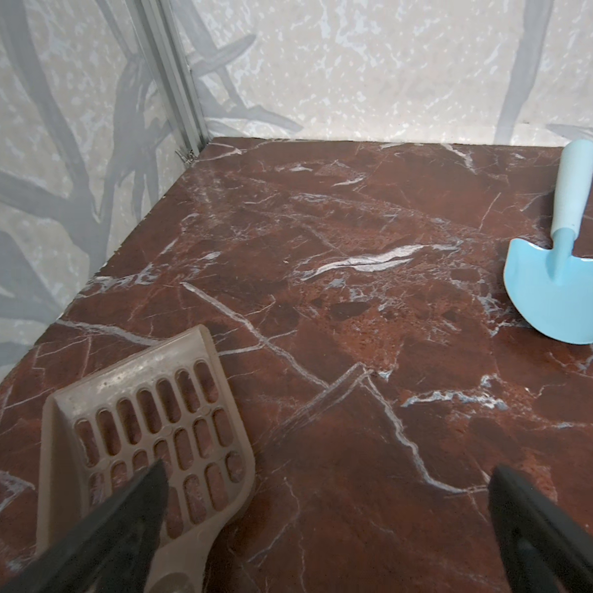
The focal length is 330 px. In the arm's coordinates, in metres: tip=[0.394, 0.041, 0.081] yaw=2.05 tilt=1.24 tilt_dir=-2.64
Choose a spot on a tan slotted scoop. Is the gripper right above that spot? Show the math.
Tan slotted scoop: at (146, 426)
Spot straight below the gripper: (335, 544)
Offset right in the image: about -0.098 m
Offset up in the image: about 0.050 m
Image right, in the arm's axes = (cos(yaw), sin(yaw)) = (cos(2.05), sin(2.05)) = (-0.461, 0.887)
Image up, in the arm's axes = (-sin(yaw), cos(yaw)) = (-0.887, -0.461)
Move = offset right * image right + offset up * image up = -0.098 * (-0.461, 0.887) + 0.050 * (-0.887, -0.461) = (0.001, -0.110) m
Target = tip + move = (0.394, 0.041) + (0.001, -0.110) = (0.395, -0.069) m
Length of the move = sqrt(0.001^2 + (-0.110)^2) = 0.110 m
Lined up (within 0.02 m)? 0.110 >= 0.02, so no
